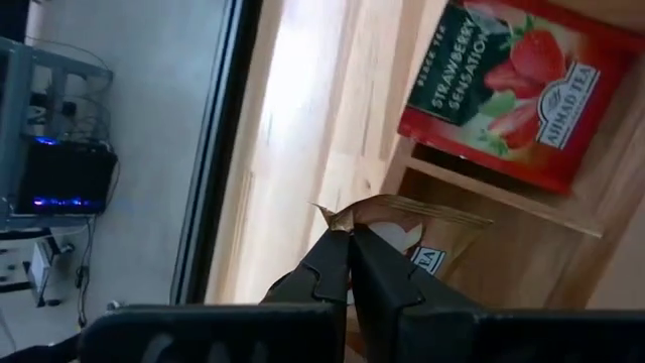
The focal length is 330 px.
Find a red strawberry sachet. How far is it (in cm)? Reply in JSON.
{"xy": [509, 96], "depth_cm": 12.6}
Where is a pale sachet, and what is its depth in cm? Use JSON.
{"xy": [423, 237], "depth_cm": 10.6}
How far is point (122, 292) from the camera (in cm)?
213.1
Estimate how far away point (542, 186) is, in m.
0.129
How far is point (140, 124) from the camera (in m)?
2.139
